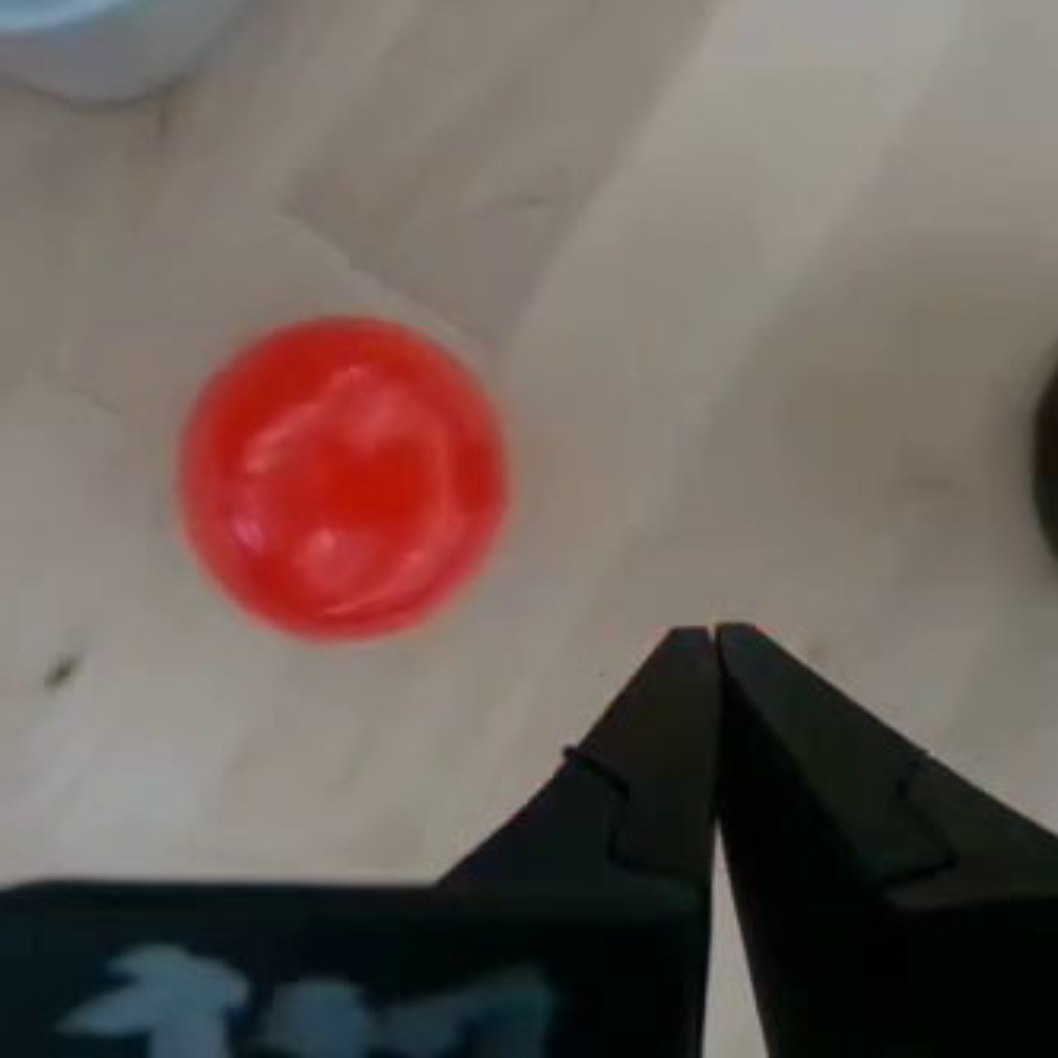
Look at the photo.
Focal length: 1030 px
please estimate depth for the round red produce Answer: Close to 15.6 cm.
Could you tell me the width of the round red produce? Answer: Somewhere near 5.1 cm.
